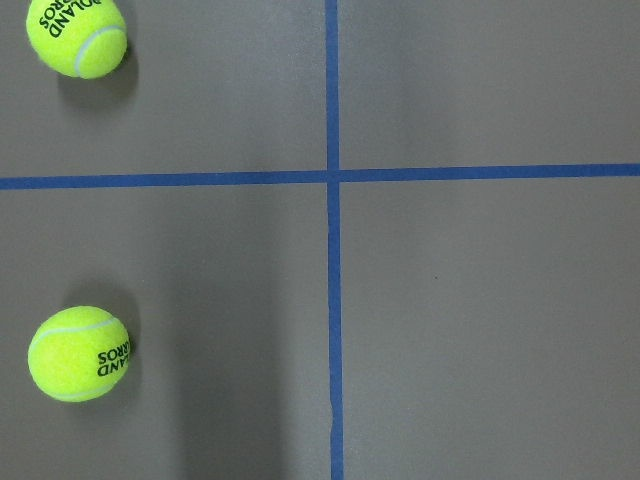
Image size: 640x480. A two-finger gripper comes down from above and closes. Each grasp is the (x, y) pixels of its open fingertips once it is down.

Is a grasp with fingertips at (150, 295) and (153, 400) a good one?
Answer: No

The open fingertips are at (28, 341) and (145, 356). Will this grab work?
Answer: Yes

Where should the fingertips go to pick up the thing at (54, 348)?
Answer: [[65, 294], [106, 407]]

